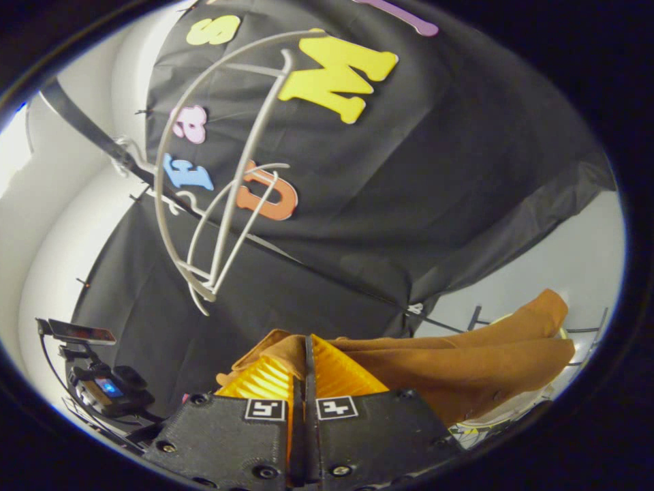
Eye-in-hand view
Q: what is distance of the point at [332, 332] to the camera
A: It's about 121.9 centimetres away.
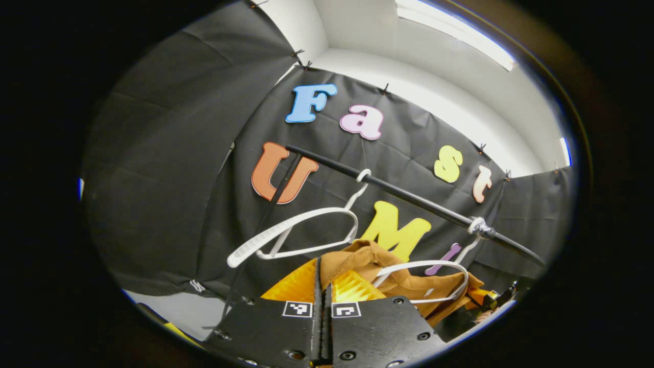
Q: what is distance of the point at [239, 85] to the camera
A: It's about 60.0 centimetres away.
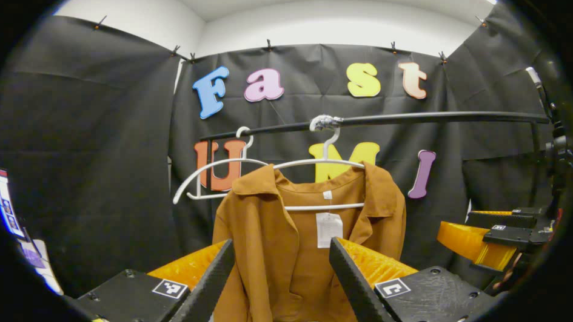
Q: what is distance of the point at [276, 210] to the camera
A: It's about 30.2 centimetres away.
